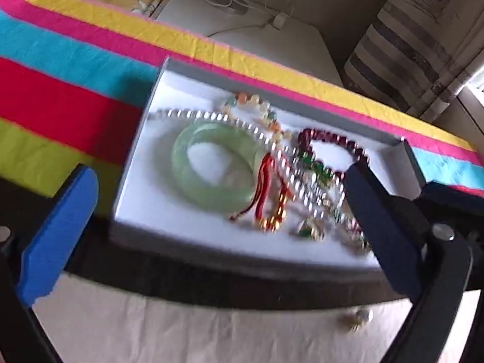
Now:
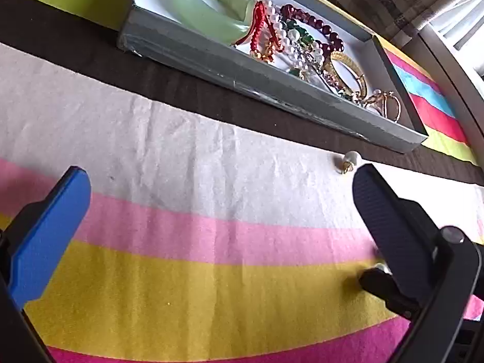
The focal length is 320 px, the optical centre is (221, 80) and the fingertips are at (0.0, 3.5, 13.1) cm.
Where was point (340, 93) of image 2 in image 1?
[357, 242]
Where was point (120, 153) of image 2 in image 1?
[116, 353]
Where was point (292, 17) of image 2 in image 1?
[310, 146]
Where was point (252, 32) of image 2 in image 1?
[258, 198]
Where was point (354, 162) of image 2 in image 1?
[366, 317]
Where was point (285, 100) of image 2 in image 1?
[292, 274]
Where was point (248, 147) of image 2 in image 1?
[246, 331]
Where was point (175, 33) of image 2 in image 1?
[167, 241]
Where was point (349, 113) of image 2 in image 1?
[363, 272]
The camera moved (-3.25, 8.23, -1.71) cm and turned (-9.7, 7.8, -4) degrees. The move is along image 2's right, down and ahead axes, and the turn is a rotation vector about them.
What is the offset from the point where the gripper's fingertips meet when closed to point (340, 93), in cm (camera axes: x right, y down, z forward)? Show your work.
Same point in image 1: (357, 242)
Lens distortion: too large to triangulate
Depth ≈ 26.8 cm
Right of the camera ≈ 10.5 cm
Down from the camera ≈ 1.2 cm
Offset = (right, down, depth) − fingertips = (10.5, 1.2, 26.8) − (0.0, 3.5, 13.1) = (10.5, -2.3, 13.7) cm
Would the fingertips close on that exact spot? no
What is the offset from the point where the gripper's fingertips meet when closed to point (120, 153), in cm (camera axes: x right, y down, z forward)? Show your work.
Same point in image 1: (116, 353)
Lens distortion: too large to triangulate
Depth ≈ 14.2 cm
Right of the camera ≈ -4.7 cm
Down from the camera ≈ 3.4 cm
Offset = (right, down, depth) − fingertips = (-4.7, 3.4, 14.2) − (0.0, 3.5, 13.1) = (-4.7, -0.1, 1.1) cm
Would the fingertips close on that exact spot? maybe
